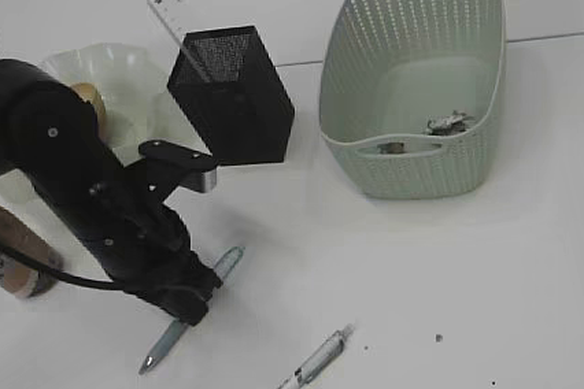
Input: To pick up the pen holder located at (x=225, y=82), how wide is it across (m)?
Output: That'd be about 0.094m.
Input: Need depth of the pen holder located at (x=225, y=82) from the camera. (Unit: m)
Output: 0.589m or so.
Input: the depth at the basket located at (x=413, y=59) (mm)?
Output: 702mm, roughly.
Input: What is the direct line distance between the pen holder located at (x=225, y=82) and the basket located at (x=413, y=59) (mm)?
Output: About 210mm apart.
